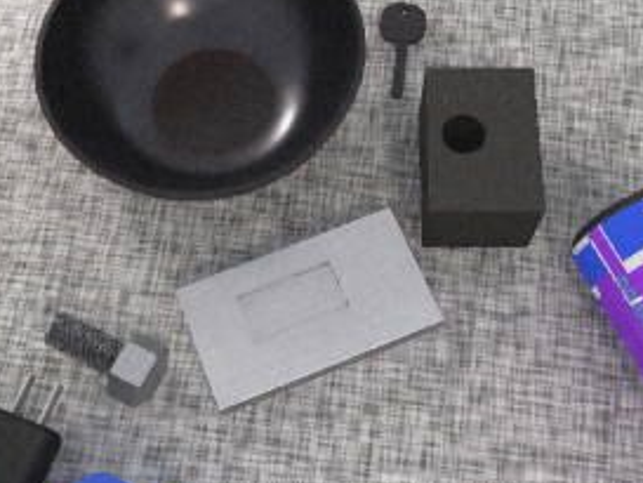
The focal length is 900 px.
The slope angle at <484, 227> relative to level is 90 degrees.
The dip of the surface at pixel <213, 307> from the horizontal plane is 0 degrees.
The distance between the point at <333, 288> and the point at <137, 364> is 88 mm.
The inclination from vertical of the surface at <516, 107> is 90 degrees.
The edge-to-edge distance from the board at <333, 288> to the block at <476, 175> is 7 mm.
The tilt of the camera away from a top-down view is 23 degrees.
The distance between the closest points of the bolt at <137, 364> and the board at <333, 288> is 10 mm.
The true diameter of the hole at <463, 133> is 19 mm.
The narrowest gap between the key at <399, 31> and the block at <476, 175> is 12 mm.
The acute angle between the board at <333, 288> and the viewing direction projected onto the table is 71 degrees.
